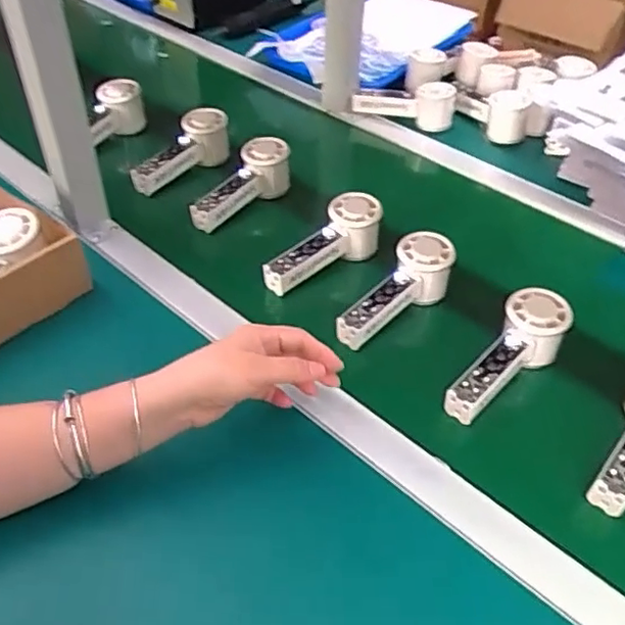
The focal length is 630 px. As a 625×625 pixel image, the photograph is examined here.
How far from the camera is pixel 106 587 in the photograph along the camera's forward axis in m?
0.46

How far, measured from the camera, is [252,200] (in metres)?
0.79

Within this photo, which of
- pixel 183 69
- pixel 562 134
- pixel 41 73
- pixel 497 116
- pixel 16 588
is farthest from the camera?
pixel 183 69

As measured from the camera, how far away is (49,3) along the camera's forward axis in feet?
1.96

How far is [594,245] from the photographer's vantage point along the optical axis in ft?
2.63

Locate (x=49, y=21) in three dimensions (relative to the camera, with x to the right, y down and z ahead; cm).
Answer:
(-24.9, -27.5, 60.0)

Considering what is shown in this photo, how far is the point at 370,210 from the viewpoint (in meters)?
0.69

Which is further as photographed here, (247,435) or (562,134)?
(562,134)

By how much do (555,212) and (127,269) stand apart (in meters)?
0.54

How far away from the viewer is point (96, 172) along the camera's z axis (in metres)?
0.71

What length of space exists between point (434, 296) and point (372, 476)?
22.5 centimetres

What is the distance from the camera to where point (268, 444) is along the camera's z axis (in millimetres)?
525

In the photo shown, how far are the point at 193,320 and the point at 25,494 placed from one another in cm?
23.6

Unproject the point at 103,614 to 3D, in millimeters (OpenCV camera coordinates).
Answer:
(-150, 217, 457)

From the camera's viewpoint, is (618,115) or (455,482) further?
(618,115)

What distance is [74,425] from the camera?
0.46m

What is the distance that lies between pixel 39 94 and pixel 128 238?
0.17 meters

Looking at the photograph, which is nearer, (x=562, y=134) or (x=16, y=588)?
(x=16, y=588)

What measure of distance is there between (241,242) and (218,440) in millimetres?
352

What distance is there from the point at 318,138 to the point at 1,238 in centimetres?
53.7

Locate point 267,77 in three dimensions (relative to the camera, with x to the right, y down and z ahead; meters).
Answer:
(-0.075, -0.390, 1.049)

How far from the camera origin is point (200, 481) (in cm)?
50.4

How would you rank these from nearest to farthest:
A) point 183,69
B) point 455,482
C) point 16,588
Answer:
1. point 16,588
2. point 455,482
3. point 183,69
